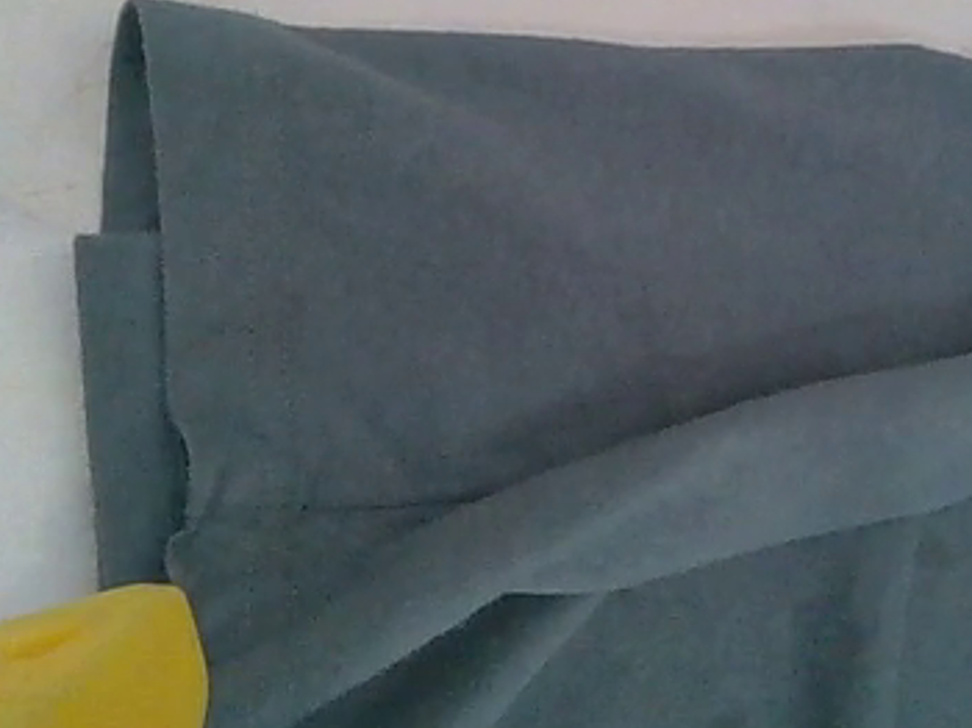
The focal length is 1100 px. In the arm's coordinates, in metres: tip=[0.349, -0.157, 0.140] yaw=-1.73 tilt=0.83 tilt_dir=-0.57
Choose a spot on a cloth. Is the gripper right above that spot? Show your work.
Cloth: at (695, 626)
Where the gripper would land: (407, 604)
Error right in the picture: about 0.063 m
Error up in the picture: about -0.006 m
Picture right, in the arm's axes = (cos(yaw), sin(yaw)) = (cos(-1.73), sin(-1.73)) = (-0.159, -0.987)
Picture up, in the arm's axes = (-sin(yaw), cos(yaw)) = (0.987, -0.159)
Move = error right * picture right + error up * picture up = 0.063 * (-0.159, -0.987) + (-0.006) * (0.987, -0.159) = (-0.016, -0.061) m
Target = tip + move = (0.349, -0.157) + (-0.016, -0.061) = (0.333, -0.218) m
Distance to move = sqrt((-0.016)^2 + (-0.061)^2) = 0.063 m
Lined up (within 0.02 m)? 0.063 >= 0.02, so no
